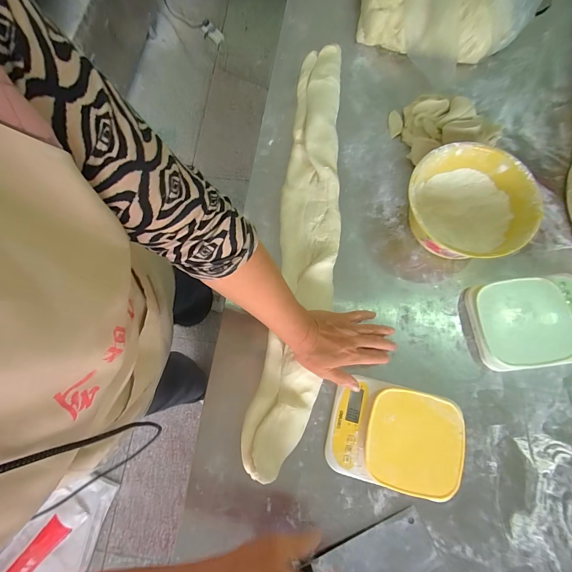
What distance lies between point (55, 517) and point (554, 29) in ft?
6.736

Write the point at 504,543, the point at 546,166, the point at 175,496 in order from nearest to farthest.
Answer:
the point at 504,543 → the point at 546,166 → the point at 175,496

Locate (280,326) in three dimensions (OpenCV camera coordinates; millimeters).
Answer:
(-7, 55, 425)

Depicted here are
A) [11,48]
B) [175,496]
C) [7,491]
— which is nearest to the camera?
[11,48]

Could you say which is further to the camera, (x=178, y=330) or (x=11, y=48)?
(x=178, y=330)

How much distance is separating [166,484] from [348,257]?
1.157m

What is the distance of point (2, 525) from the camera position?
0.629 feet

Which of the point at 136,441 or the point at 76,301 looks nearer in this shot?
the point at 76,301

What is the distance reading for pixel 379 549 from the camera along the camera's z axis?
457 millimetres

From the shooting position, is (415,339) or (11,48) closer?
(11,48)

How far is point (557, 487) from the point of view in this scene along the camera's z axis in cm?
47.6

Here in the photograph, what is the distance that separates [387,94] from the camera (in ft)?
2.244

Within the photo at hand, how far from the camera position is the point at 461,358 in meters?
0.535

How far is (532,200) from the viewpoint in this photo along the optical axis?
50.9cm

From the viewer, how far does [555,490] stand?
476mm

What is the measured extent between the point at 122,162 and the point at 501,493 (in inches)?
25.68

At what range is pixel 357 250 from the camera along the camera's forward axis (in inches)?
23.06

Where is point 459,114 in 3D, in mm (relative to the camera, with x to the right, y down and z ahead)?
(318, -314, 572)

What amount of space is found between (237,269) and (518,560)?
1.915 feet

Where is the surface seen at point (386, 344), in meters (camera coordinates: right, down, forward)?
(0.167, 0.096, 0.516)

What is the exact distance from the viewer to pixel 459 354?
53.7cm

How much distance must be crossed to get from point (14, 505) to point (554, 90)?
1042mm

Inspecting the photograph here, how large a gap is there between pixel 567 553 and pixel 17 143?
2.519ft
